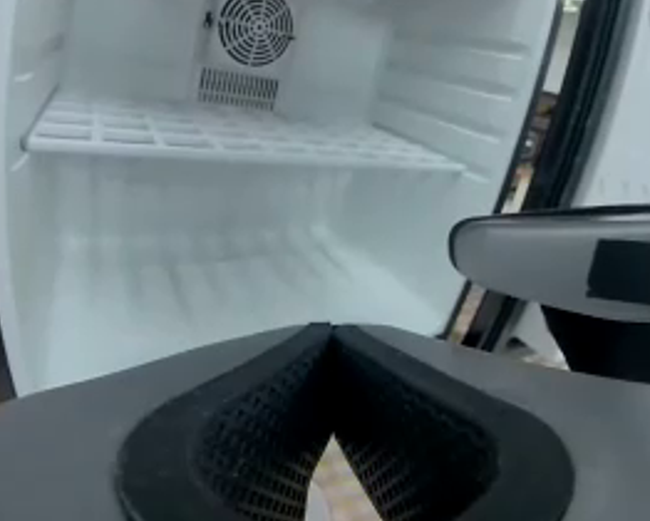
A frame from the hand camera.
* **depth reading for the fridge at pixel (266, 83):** 36 cm.
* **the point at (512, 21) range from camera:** 27 cm.
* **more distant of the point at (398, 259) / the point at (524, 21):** The point at (398, 259).
